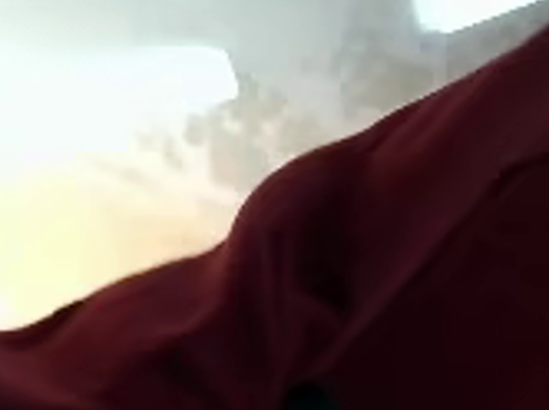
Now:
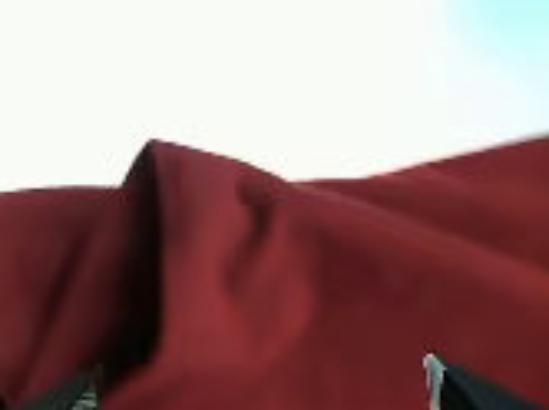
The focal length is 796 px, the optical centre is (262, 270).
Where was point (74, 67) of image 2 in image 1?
out of view
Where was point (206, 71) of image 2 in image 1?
[4, 133]
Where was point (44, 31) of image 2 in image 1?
out of view
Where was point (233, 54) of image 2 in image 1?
[26, 115]
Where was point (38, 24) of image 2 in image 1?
out of view
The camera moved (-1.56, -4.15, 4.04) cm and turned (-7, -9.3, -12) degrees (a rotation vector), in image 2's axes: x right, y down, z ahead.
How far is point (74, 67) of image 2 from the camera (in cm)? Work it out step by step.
Same point in image 1: out of view, so can't triangulate
Depth: about 29.3 cm
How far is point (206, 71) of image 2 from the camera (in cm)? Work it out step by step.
Same point in image 1: (4, 133)
Lens distortion: small
Without the rotation = (4, 133) rotated by (7, 9.3, 12) degrees = (178, 0)
Disparity in y = 0 - 71 = -71 px
Pixels from centre = 0 - 270 = -270 px
Depth = (focal length * move down - pixels from centre * move ahead) / disparity = (796 * (-4.15) - (-270) * 4.04) / (-71) = (-3303.4 - (-1090.8)) / (-71) = -2212.6 / (-71) = 31.2 cm
